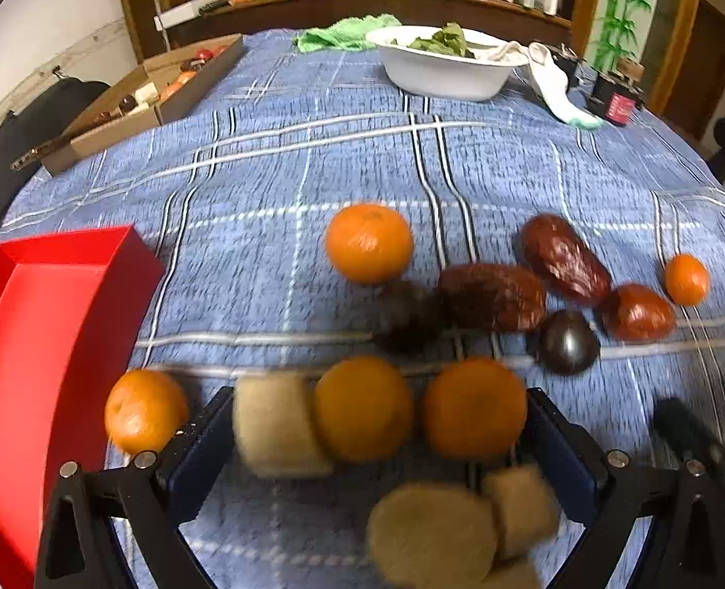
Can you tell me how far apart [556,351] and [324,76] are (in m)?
0.332

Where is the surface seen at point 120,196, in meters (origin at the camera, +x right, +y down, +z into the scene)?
(-0.196, -0.078, 0.194)

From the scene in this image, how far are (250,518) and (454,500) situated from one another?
0.071 metres

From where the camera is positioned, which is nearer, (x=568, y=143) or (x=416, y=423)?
(x=416, y=423)

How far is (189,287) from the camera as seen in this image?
14.1 centimetres

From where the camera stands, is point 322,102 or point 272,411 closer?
point 272,411

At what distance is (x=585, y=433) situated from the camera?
6.7cm

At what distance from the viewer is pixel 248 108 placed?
23.4 centimetres

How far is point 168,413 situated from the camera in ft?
0.292

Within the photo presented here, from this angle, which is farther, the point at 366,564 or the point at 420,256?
the point at 420,256

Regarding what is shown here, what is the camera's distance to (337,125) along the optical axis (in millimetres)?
203

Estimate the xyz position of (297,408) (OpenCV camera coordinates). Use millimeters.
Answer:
(-18, 31, 84)

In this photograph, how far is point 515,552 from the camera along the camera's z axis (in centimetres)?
6.0

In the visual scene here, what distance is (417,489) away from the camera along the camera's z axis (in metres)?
0.071

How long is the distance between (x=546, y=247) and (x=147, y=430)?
0.167m

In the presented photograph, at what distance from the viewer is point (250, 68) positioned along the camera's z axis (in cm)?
32.9

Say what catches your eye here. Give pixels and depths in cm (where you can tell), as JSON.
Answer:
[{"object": "round orange mandarin", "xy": [145, 411], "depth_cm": 8.3}, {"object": "red rectangular plastic tray", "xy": [27, 341]}, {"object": "table", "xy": [330, 164], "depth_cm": 18.4}, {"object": "beige cut chunk", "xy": [275, 422], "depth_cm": 8.2}]
